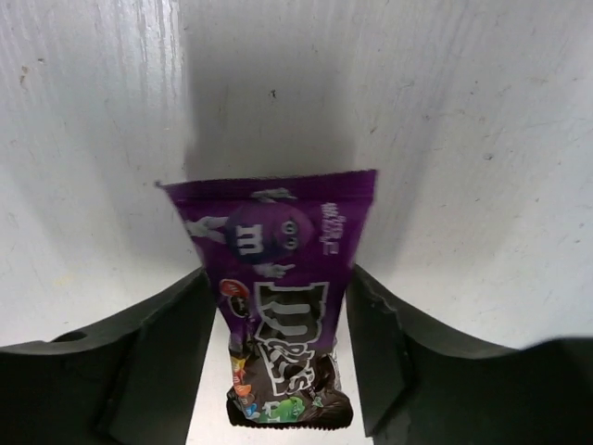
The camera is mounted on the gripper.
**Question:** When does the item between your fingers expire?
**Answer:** Can't tell from the photo

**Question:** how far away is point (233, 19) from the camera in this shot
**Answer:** 86 mm

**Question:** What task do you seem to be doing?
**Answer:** Grasping or placing a candy packet

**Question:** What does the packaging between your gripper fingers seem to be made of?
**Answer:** It seems to be made of thin, glossy plastic film.

